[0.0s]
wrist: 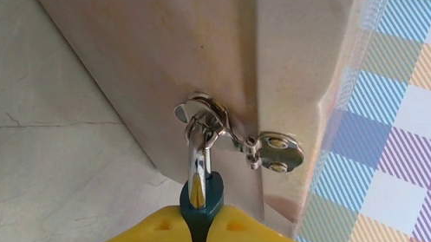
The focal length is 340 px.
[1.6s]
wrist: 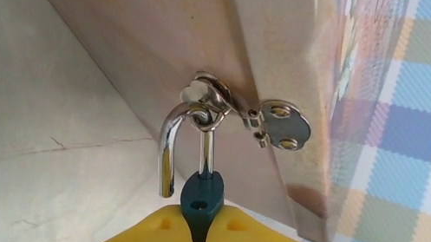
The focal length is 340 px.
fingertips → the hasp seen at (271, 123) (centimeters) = 3.5
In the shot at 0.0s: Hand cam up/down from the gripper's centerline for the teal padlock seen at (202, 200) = up
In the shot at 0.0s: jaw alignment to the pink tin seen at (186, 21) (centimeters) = left 0.3, up 5.6
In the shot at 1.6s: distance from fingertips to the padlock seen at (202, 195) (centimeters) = 1.1
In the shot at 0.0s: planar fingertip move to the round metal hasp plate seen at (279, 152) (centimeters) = right 2.1, up 1.9
